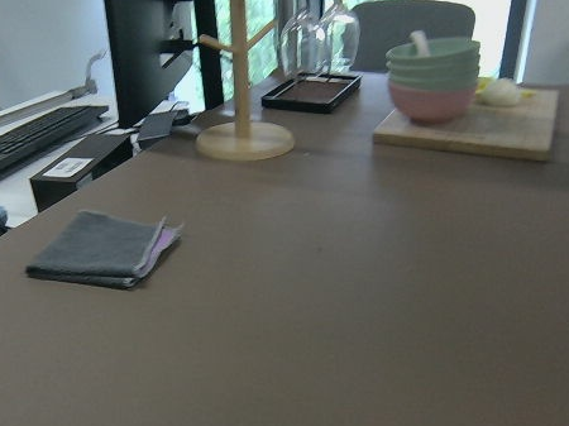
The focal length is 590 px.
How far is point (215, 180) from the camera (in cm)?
75.9
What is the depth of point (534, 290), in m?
0.52
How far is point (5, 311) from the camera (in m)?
0.52
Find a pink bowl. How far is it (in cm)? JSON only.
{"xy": [422, 105], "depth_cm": 84.0}
